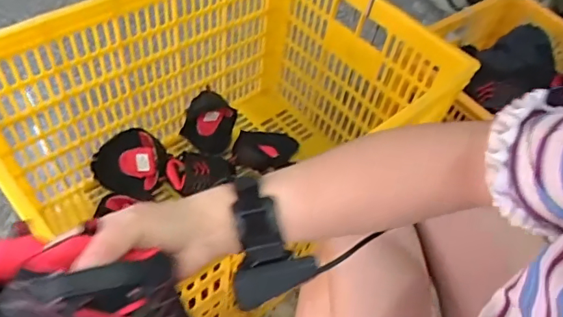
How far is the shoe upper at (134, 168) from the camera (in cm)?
98.9
